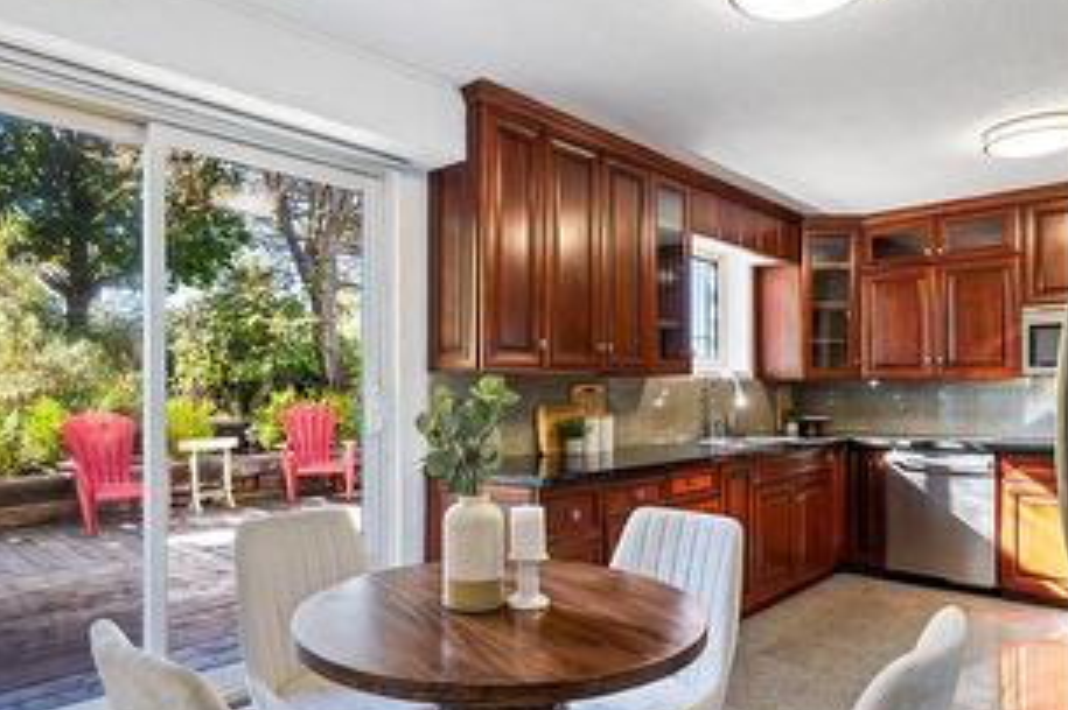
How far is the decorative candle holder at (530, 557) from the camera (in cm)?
170.0
